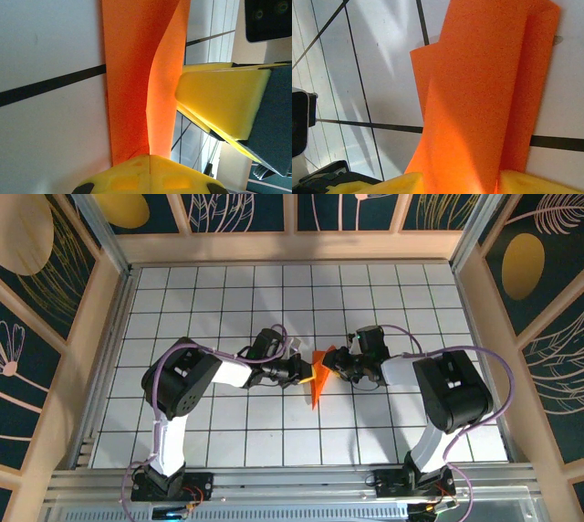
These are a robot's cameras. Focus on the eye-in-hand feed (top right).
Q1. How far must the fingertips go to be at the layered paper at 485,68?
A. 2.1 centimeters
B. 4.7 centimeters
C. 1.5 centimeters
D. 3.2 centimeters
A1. B

